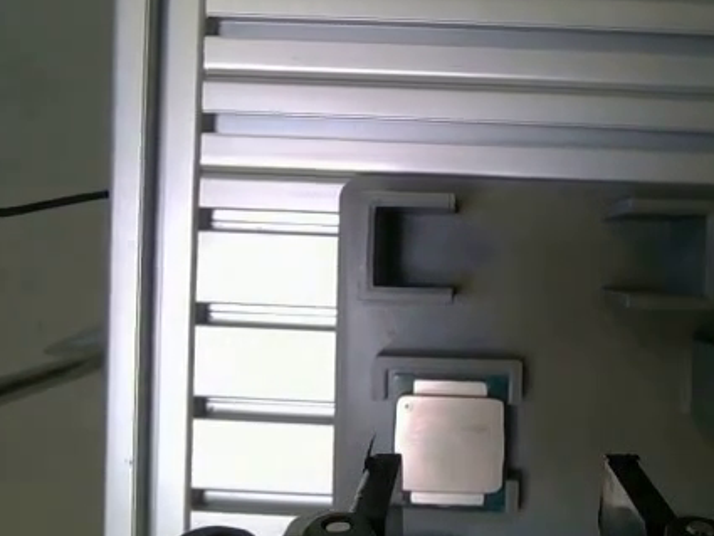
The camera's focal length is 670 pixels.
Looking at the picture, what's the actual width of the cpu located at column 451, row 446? Around 4.2 centimeters, I'd say.
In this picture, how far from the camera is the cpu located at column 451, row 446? Depth: 25.5 centimeters.
